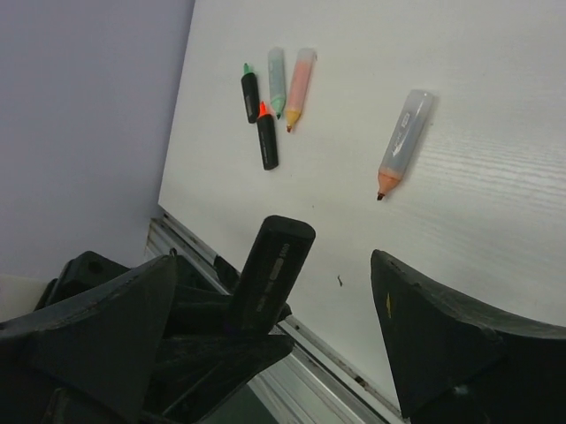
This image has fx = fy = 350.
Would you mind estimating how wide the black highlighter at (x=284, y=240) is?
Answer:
I'd say 2.5 cm.
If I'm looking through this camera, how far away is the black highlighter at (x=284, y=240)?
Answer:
That's 15.1 cm.
